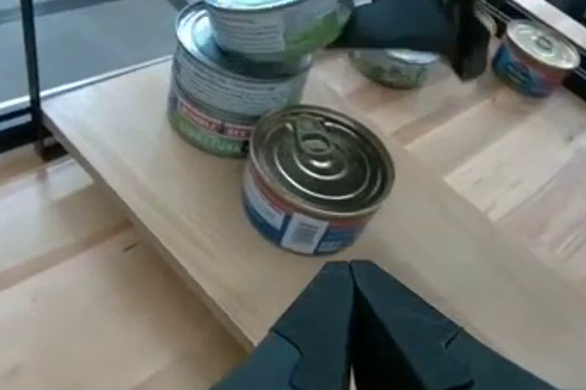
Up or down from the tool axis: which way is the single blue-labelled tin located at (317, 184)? Down.
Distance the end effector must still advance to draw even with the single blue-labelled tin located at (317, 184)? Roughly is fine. About 0.19 m.
